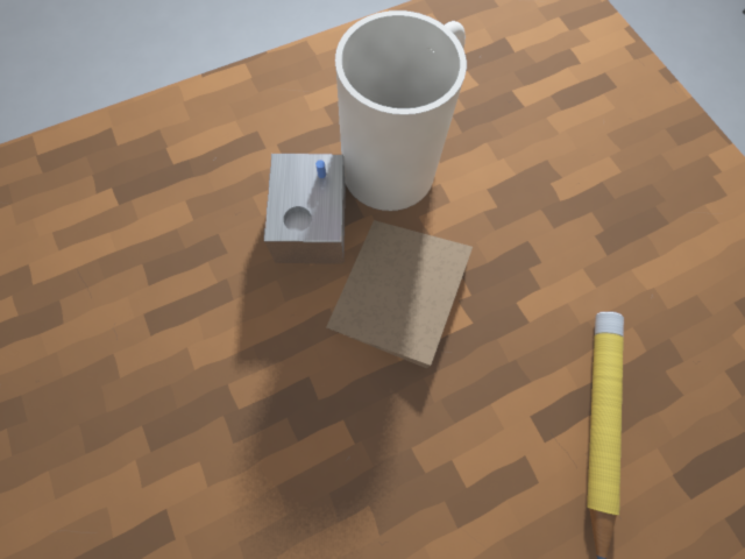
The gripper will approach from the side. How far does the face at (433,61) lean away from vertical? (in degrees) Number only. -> 0
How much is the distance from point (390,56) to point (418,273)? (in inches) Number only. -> 5.2
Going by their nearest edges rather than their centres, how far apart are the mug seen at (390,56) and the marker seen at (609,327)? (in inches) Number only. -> 5.4
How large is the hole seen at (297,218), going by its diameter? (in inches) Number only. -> 0.7
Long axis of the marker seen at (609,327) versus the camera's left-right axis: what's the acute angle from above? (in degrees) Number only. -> 78
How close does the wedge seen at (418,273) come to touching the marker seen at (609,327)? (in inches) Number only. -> 3.5
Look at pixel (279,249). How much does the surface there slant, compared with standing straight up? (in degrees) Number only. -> 0
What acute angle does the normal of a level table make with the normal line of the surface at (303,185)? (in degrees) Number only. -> 0
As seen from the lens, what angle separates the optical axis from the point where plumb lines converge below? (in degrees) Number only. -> 19
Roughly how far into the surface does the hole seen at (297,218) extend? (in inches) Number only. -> 0.3
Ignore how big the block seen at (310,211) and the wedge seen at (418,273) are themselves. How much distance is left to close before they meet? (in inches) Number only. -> 0.3
